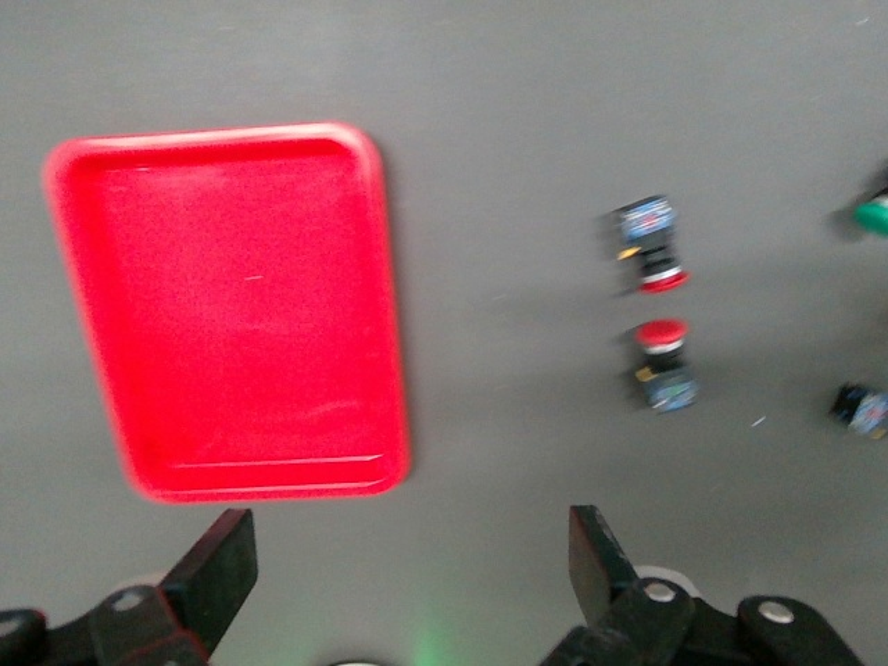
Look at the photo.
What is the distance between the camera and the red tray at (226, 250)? About 46.7 centimeters
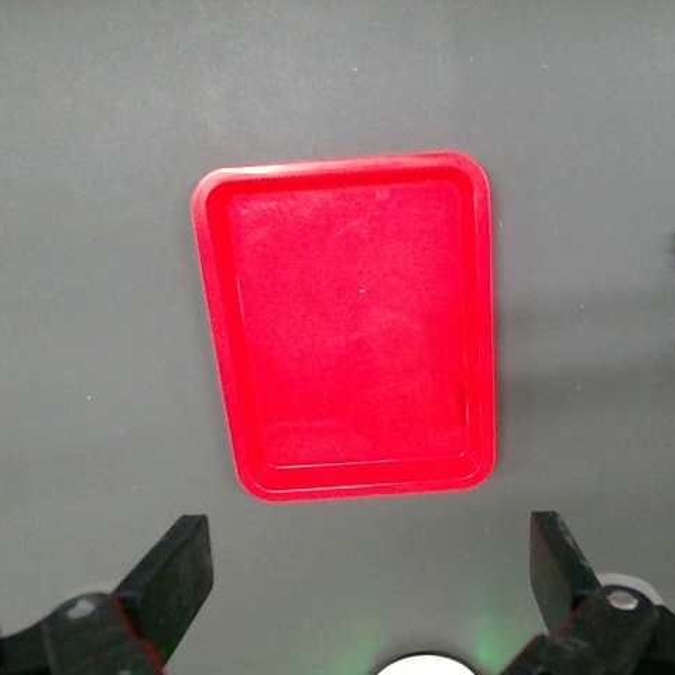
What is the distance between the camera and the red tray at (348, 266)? About 52.5 centimeters
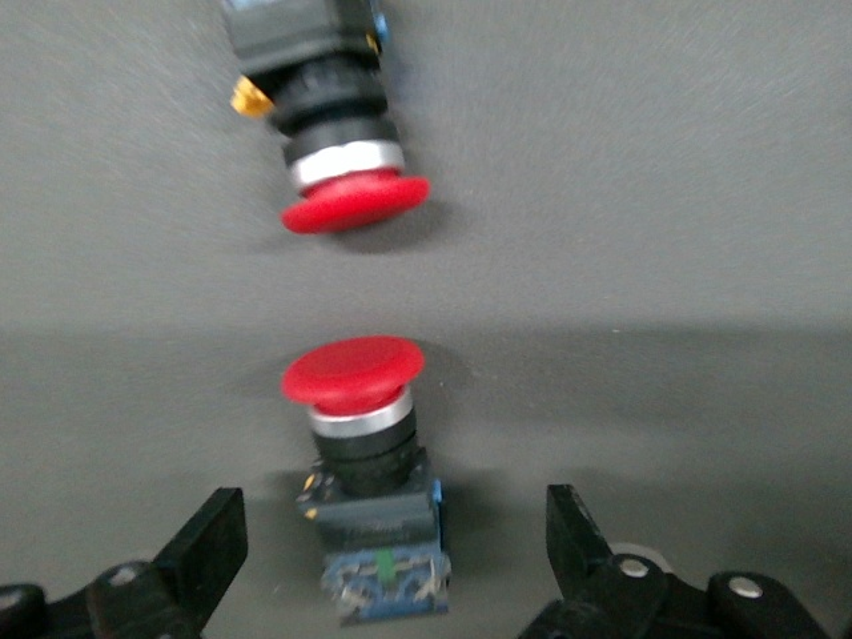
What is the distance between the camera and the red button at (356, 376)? About 13.4 centimeters
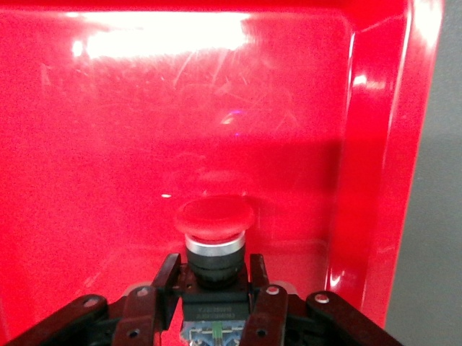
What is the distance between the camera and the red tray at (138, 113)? About 15.1 centimeters
